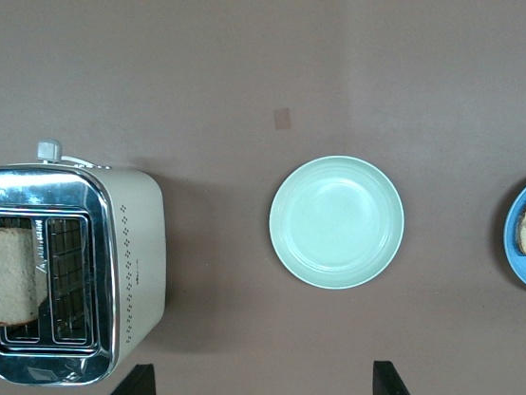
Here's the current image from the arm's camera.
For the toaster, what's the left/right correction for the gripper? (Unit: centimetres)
left 19.5
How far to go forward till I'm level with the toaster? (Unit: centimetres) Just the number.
22.3
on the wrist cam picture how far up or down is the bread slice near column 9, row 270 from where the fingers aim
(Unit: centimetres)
up 0.4
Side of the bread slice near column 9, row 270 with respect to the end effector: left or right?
left
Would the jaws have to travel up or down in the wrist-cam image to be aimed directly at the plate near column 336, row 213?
up
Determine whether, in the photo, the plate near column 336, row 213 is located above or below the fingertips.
above
